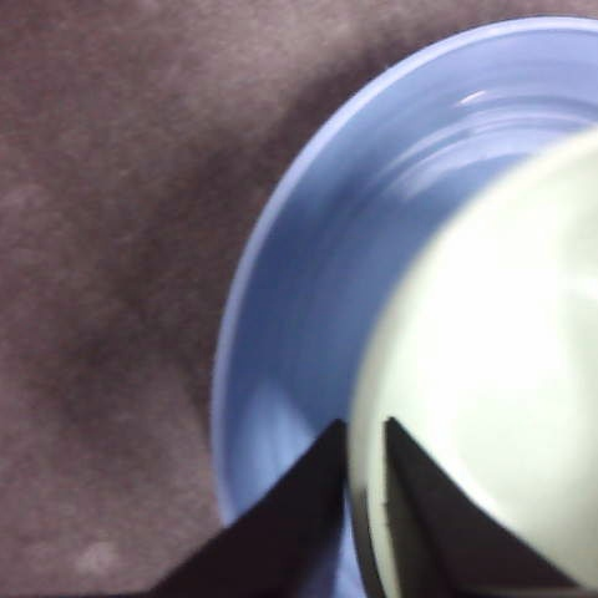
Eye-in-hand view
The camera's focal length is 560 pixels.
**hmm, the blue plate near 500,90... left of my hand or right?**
I'm going with right.

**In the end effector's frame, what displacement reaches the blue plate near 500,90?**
Move the gripper 36 mm right, 70 mm up and 61 mm forward.

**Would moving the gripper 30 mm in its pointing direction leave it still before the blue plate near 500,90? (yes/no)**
Yes.

